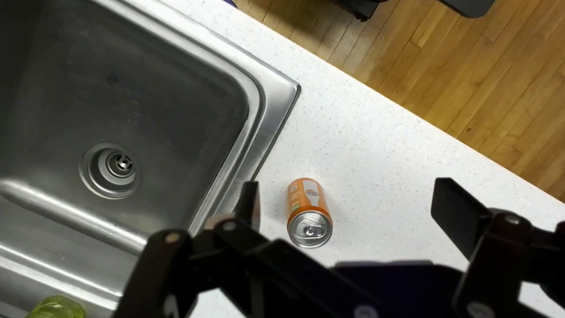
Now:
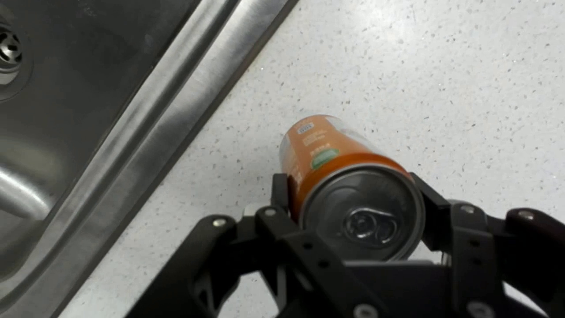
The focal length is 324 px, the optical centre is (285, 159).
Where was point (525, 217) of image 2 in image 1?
on the gripper
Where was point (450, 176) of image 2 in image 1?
[370, 212]
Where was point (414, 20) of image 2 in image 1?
[327, 142]
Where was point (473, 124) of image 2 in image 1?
[374, 184]
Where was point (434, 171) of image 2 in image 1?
[360, 211]
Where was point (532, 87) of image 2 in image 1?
[402, 161]
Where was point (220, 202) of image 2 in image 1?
hidden
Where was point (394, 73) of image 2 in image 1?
[324, 167]
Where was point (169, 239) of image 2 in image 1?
hidden
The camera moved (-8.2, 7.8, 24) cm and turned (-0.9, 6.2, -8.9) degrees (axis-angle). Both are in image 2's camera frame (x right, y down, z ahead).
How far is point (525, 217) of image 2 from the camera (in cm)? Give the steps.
Match in image 1: it moves with the camera, so can't triangulate
Depth by eye ~ 11.5 cm
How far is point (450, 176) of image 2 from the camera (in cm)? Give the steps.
Match in image 1: (370, 212)
Lens distortion: small
With the camera's turn undone = (370, 212) rotated by (0.9, -6.2, 8.9) degrees = (325, 215)
Parallax in x = 325 - 450 = -125 px
Pixels from centre = 325 - 285 = 40 px
Depth = (focal length * move right - pixels from centre * move ahead) / parallax = (324 * (-8.2) - 40 * 24) / (-125) = (-2656.8 - 960) / (-125) = -3616.8 / (-125) = 28.9 cm
